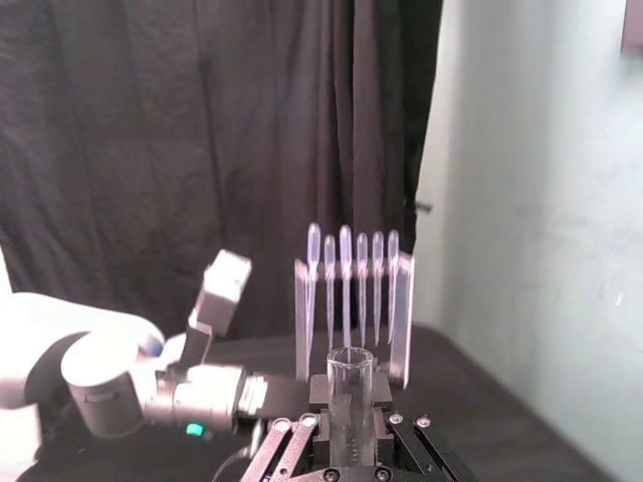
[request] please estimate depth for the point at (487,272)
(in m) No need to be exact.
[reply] About 1.11 m
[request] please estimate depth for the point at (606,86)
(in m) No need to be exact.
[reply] About 0.68 m
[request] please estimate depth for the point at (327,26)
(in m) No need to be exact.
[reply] About 0.89 m
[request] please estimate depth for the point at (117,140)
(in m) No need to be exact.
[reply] About 1.10 m
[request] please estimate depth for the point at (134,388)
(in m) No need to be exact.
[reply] About 0.31 m
